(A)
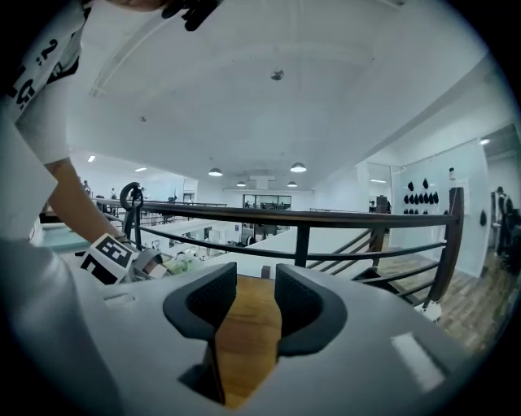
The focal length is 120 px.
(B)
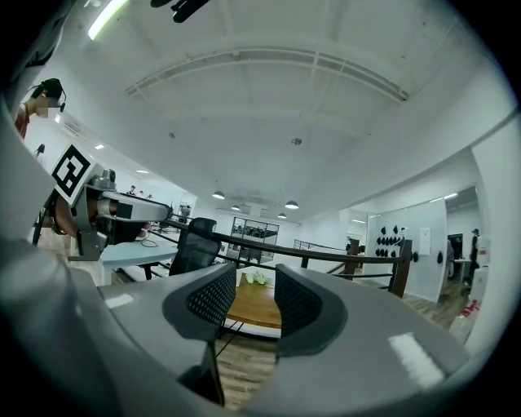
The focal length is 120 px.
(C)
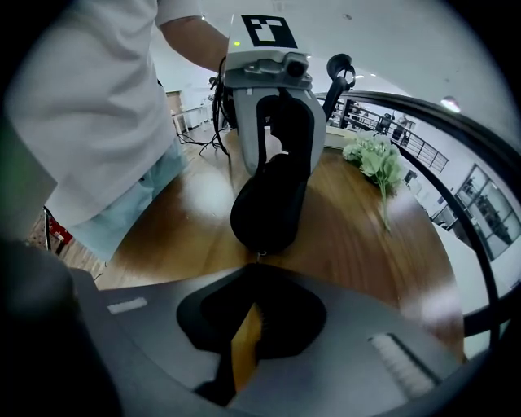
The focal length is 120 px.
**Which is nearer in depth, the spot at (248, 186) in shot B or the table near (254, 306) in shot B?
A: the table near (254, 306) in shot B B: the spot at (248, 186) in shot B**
A

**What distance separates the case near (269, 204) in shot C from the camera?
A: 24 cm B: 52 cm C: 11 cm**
C

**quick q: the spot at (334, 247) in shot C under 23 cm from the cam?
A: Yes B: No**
A

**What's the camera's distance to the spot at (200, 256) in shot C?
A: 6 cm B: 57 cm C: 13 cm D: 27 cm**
C

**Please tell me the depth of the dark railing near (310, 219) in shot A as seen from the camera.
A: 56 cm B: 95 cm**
A

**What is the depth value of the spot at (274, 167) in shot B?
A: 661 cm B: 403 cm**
B

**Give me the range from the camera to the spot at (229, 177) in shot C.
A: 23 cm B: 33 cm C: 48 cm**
A

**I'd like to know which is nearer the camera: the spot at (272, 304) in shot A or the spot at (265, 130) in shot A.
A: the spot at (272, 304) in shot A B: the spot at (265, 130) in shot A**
A

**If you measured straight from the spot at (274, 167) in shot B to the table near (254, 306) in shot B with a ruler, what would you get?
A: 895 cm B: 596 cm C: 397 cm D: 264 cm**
C

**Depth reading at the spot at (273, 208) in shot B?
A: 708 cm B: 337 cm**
A

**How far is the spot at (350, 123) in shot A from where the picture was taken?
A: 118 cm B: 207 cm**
B

